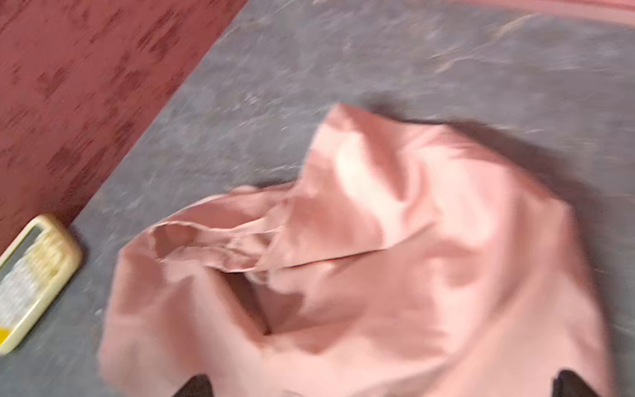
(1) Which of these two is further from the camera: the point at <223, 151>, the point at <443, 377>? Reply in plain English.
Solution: Looks like the point at <223, 151>.
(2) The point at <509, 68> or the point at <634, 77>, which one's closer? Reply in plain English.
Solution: That's the point at <634, 77>.
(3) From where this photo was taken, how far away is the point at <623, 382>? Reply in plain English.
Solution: I'd estimate 255 mm.
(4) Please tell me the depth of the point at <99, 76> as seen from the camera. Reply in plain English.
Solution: 631 mm or so.
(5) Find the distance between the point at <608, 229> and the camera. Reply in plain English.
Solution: 291 mm, roughly.
